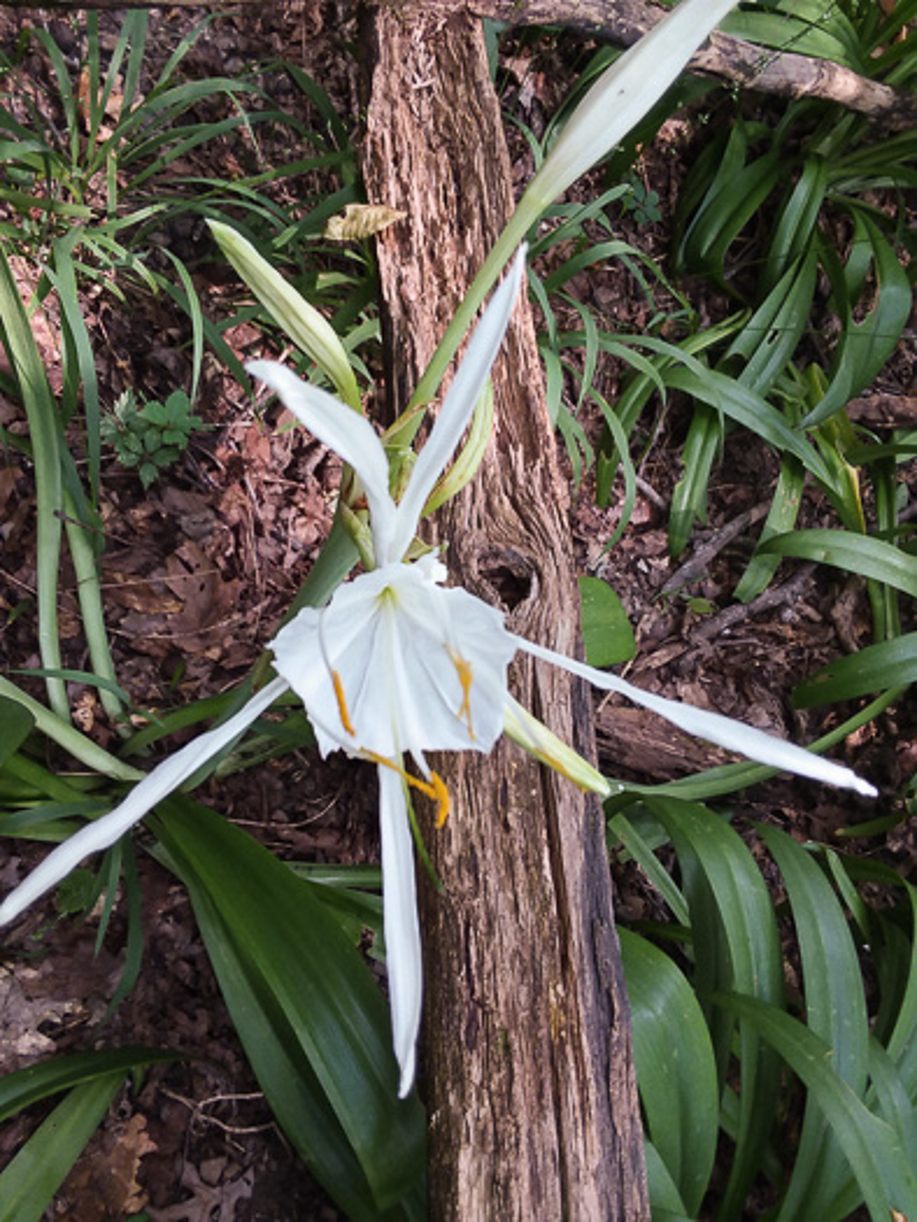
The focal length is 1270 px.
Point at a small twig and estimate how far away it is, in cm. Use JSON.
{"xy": [755, 606], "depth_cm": 81.1}
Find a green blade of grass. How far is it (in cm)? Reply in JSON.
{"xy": [301, 1013], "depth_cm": 51.4}
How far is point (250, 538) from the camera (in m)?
0.70
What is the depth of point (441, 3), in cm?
60.4
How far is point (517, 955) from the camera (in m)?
0.50
